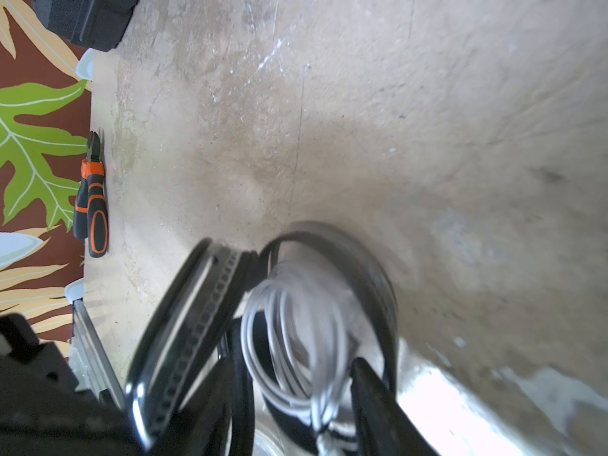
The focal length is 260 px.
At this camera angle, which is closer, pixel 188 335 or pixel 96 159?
pixel 188 335

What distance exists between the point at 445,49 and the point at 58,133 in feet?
1.737

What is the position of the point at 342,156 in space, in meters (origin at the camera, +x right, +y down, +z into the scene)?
(0.018, -0.032, 0.124)

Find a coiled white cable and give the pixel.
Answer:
[293,335]

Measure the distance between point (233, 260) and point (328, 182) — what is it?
0.221 feet

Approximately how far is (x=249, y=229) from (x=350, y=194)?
0.074 metres

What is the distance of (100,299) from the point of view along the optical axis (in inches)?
14.98

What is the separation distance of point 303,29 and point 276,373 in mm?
160

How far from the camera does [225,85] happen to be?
173mm

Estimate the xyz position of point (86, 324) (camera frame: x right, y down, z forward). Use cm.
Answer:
(-39.7, 16.4, 44.2)

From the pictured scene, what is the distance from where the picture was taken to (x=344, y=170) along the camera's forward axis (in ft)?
0.405

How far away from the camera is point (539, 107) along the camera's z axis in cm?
8.4

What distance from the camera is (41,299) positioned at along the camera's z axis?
1.437 feet

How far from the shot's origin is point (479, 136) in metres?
0.093

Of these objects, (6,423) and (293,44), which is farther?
(293,44)

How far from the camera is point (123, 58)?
0.904 ft

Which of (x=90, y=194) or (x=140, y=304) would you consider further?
(x=90, y=194)

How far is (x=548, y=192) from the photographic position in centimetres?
8.4
